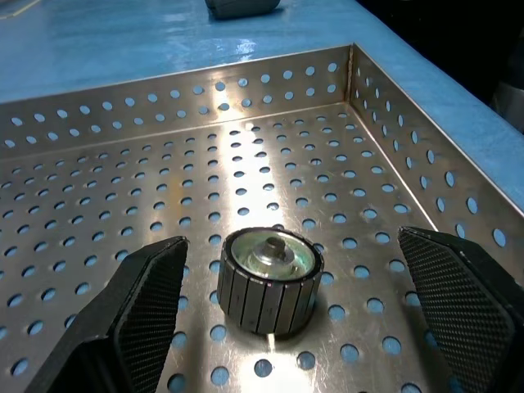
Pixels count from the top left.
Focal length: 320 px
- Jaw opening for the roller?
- 3.5 cm
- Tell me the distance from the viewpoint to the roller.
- 10.5 cm
